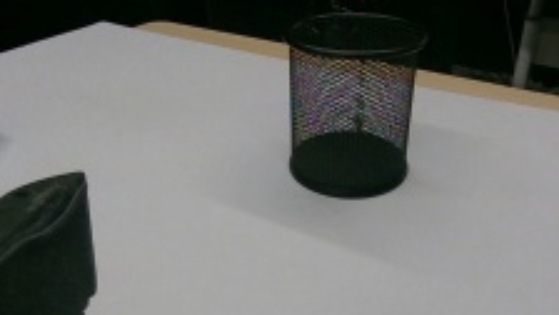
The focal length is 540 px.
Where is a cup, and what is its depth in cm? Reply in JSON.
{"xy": [370, 103], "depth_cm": 32.4}
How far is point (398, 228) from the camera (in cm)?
32.4
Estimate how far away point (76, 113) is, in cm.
46.5
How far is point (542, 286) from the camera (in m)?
0.280
